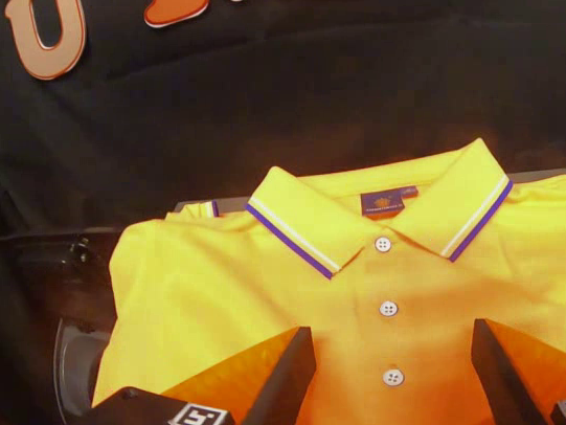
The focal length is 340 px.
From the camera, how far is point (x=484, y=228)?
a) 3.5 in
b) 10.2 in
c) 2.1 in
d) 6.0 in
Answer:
d
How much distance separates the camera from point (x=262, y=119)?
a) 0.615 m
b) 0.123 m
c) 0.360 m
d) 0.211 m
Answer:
a
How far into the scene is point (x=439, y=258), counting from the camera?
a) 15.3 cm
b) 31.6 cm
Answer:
a
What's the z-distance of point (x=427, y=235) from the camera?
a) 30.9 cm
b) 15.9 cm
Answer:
b
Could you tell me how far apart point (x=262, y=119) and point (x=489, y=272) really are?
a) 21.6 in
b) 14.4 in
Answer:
a
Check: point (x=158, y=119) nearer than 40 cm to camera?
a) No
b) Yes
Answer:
a
